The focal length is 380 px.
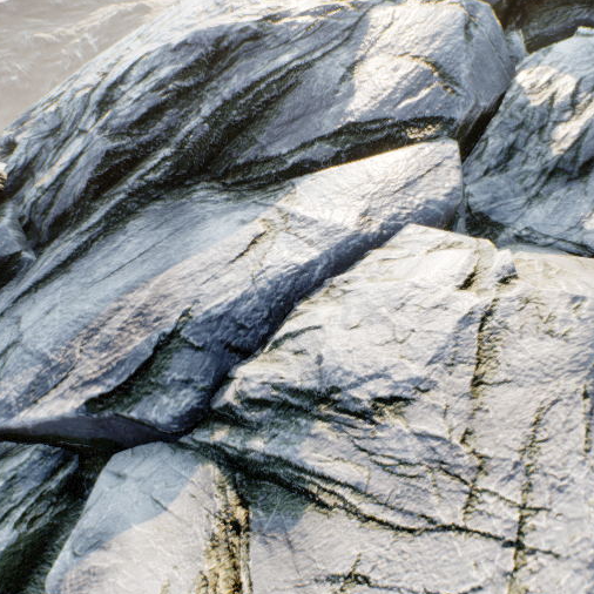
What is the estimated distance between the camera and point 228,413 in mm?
4934

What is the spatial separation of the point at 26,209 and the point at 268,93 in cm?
707

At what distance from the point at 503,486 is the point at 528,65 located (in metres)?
10.3

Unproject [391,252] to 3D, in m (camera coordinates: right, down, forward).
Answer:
(1.33, -0.63, 5.24)

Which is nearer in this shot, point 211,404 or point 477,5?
point 211,404

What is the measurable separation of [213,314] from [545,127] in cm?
784

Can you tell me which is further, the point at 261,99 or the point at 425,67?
the point at 261,99

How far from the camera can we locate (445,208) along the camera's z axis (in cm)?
576

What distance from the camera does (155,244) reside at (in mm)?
7836

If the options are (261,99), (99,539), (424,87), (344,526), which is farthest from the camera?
(261,99)

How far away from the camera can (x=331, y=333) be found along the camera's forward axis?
444 centimetres

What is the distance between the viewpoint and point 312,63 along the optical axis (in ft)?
30.1

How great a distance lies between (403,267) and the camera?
468cm

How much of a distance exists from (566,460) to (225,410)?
365 cm

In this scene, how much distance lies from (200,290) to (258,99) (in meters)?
5.72

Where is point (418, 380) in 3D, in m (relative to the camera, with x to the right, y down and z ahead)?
(1.13, 0.77, 3.52)

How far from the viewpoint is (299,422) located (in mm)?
4138

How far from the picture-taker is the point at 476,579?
100 inches

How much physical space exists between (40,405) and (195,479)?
2.90 meters

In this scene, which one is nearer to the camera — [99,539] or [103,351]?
[99,539]

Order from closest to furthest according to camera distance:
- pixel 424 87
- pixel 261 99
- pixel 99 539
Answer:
pixel 99 539 < pixel 424 87 < pixel 261 99

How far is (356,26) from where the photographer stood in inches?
375

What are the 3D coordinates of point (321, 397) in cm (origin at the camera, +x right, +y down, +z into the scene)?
(26, 105, 402)
